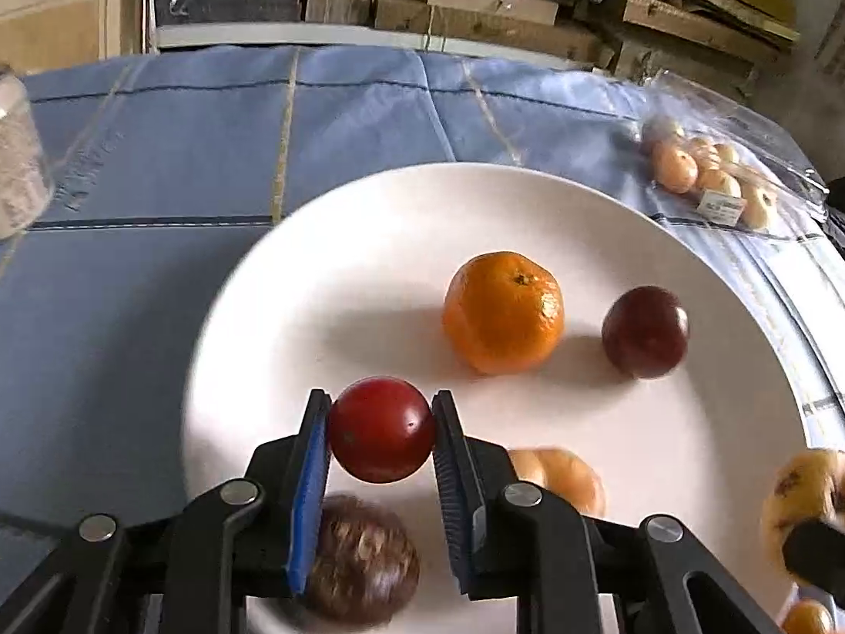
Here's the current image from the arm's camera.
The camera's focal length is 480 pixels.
Prompt: If this photo were printed on clear film and viewed from the back, would the dark red round fruit at 647,320 be on the right or left of the orange at 501,303? Answer in JSON.
Response: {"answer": "left"}

Prompt: If the orange at 501,303 stays put and the dark red round fruit at 647,320 is nudged so they touch, which way is the dark red round fruit at 647,320 nudged, right or left, as the camera sees it? Answer in JSON.
Response: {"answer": "left"}

Prompt: If the two objects were actually the same size, which would look smaller in the image, the small red tomato at 381,425 or the dark red round fruit at 647,320? Answer in JSON.
Response: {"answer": "the dark red round fruit"}

Prompt: Considering only the small red tomato at 381,425 and the orange at 501,303, is the small red tomato at 381,425 in the foreground or the background? Answer in JSON.
Response: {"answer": "the foreground"}

